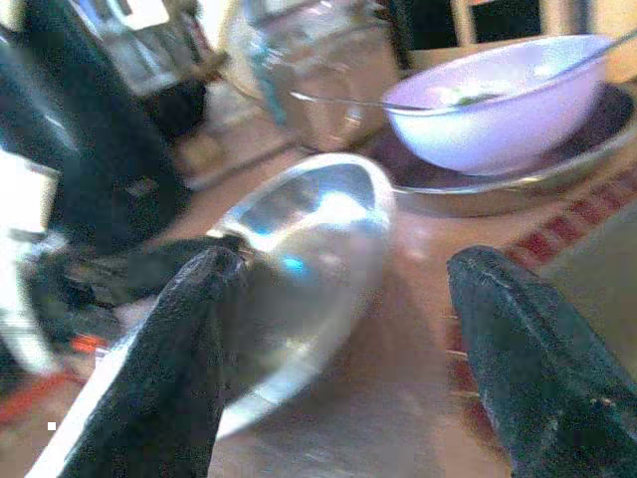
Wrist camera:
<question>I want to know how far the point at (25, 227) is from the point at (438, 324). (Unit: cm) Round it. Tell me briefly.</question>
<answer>About 21 cm.</answer>
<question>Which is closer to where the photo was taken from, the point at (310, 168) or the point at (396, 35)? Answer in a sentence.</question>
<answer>The point at (310, 168) is closer to the camera.</answer>
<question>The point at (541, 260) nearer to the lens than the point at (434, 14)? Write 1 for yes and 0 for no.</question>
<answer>1</answer>
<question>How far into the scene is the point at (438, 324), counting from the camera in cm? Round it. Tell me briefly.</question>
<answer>About 19 cm.</answer>
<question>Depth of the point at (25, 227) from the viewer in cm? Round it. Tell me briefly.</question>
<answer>Somewhere near 19 cm.</answer>
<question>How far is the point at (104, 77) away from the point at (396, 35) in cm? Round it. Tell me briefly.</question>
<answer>Best guess: 31 cm.</answer>
